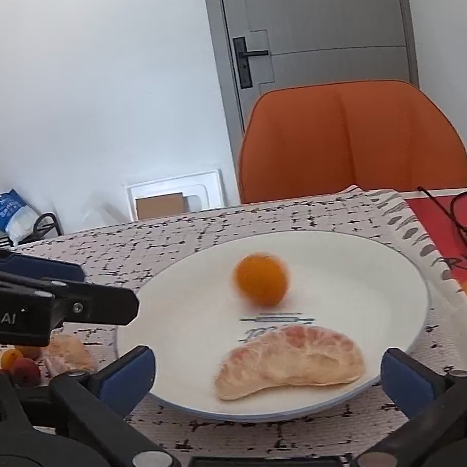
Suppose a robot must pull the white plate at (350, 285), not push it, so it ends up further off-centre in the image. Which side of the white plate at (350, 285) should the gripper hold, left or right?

right

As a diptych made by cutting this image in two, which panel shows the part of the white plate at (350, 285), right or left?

right

